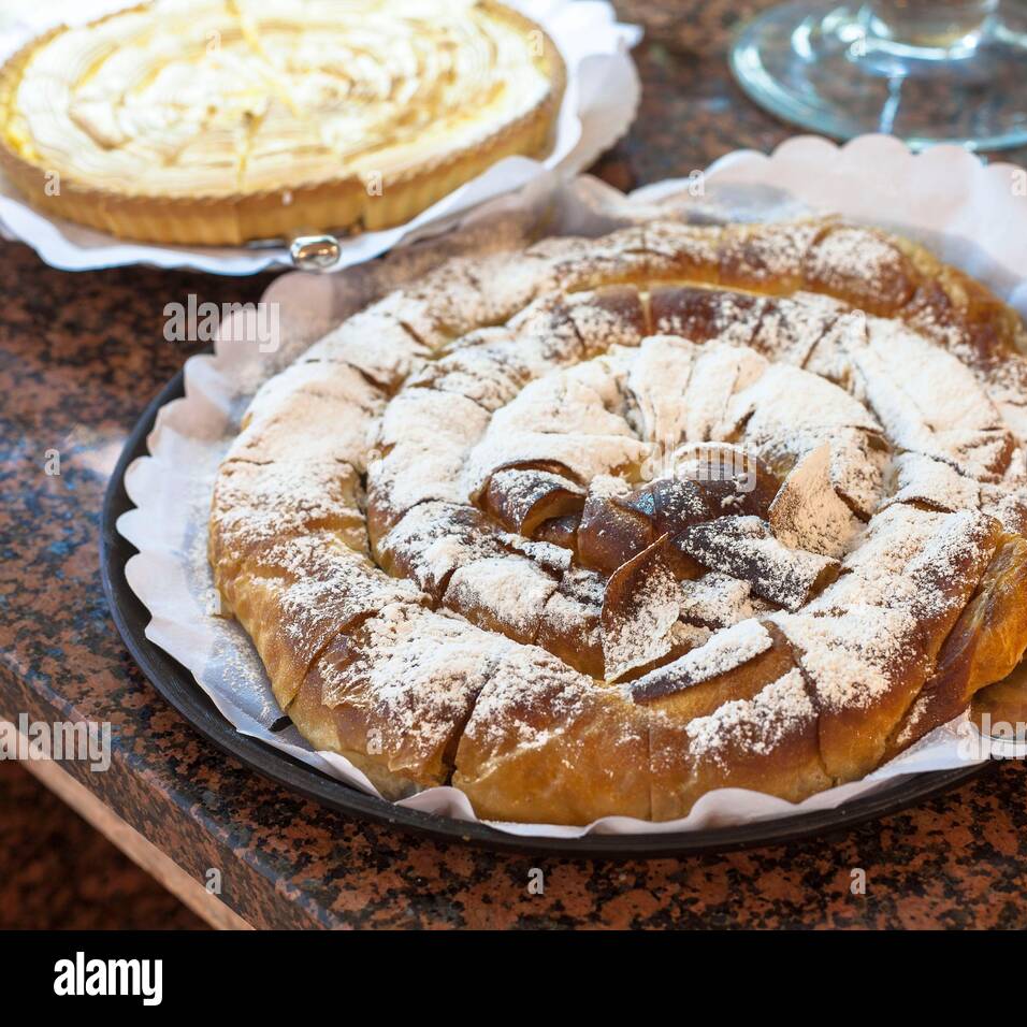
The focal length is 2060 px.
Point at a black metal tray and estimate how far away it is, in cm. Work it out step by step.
Location: (408, 818)
Endpoints: (107, 601), (911, 804)
Apparent size = √((911 - 107)² + (804 - 601)²) = 829 px
Real size ≈ 23.0 cm
Distance = focal length · real size / apparent size = 2060 · 23.0 / 829 = 57.2 cm
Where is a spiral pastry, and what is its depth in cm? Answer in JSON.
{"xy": [664, 520], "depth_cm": 61.0}
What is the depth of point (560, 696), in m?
0.575
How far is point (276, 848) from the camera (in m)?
0.581
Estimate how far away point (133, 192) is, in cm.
77.6
